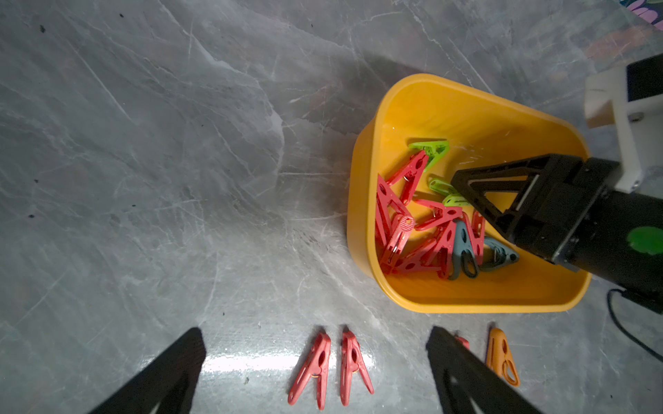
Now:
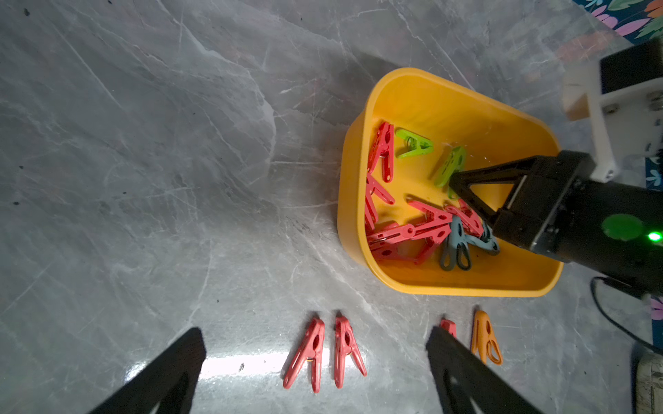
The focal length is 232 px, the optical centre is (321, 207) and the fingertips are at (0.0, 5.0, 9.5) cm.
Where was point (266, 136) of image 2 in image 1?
[274, 147]
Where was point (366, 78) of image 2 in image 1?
[378, 84]
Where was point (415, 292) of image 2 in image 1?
[426, 310]
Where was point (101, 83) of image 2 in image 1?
[112, 97]
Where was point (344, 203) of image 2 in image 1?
[354, 214]
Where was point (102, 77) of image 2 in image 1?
[113, 91]
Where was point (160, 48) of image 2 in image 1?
[169, 60]
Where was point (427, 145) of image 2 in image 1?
[443, 147]
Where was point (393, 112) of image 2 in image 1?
[406, 119]
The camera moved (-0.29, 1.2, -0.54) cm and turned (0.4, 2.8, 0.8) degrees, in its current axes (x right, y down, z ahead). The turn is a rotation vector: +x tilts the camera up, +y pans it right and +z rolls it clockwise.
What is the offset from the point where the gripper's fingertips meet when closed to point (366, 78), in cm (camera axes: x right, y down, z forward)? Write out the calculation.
Match in image 1: (378, 84)
Lens distortion: small
Corrected for the turn = (378, 84) rotated by (-0.4, -2.8, -0.8) degrees = (364, 87)
Parallax in y = 87 − 78 = 9 px, too small to triangulate
Depth ≈ 24.6 cm
Right of the camera ≈ 4.8 cm
Down from the camera ≈ -13.0 cm
From the fingertips = (right, down, depth) − fingertips = (4.8, -13.0, 24.6) − (0.0, 5.0, 9.5) = (4.8, -18.0, 15.1) cm
Between the fingers? no
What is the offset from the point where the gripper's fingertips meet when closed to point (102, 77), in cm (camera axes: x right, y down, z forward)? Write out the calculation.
Match in image 1: (113, 91)
Lens distortion: small, but non-square pixels can throw off triangulation
Depth ≈ 16.9 cm
Right of the camera ≈ -16.0 cm
Down from the camera ≈ -9.0 cm
From the fingertips = (right, down, depth) − fingertips = (-16.0, -9.0, 16.9) − (0.0, 5.0, 9.5) = (-16.0, -14.0, 7.4) cm
Between the fingers? no
